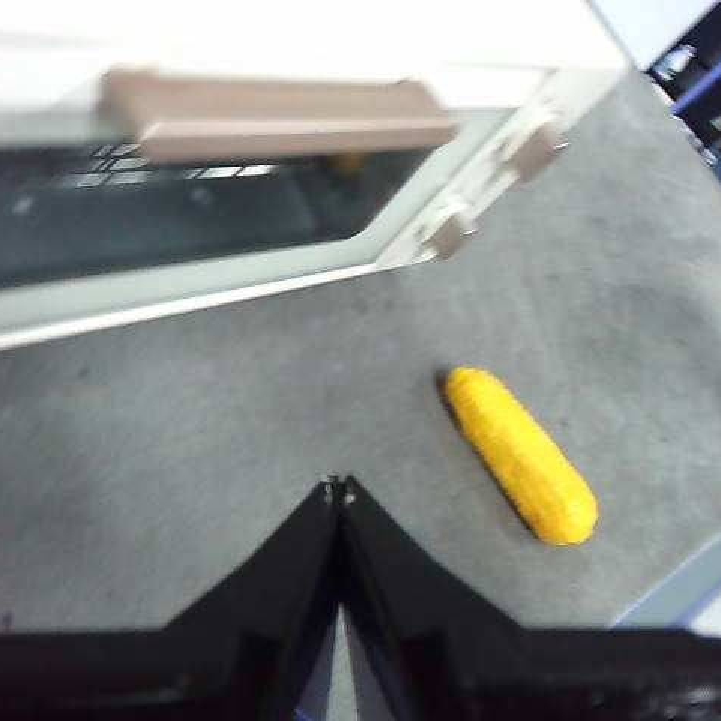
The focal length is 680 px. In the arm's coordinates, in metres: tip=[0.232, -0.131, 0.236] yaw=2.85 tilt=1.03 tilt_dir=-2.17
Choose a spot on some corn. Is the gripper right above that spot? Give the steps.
Corn: at (517, 455)
Where the gripper would land: (109, 702)
Gap right in the image: about 0.219 m
Gap up in the image: about 0.149 m
Image right, in the arm's axes = (cos(yaw), sin(yaw)) = (cos(2.85), sin(2.85)) = (-0.958, 0.287)
Image up, in the arm's axes = (-sin(yaw), cos(yaw)) = (-0.287, -0.958)
Move = gap right * image right + gap up * image up = 0.219 * (-0.958, 0.287) + 0.149 * (-0.287, -0.958) = (-0.253, -0.080) m
New position = tip + move = (0.232, -0.131) + (-0.253, -0.080) = (-0.021, -0.211) m
Distance to move = sqrt((-0.253)^2 + (-0.080)^2) = 0.265 m
Lined up (within 0.02 m)? 0.265 >= 0.02, so no
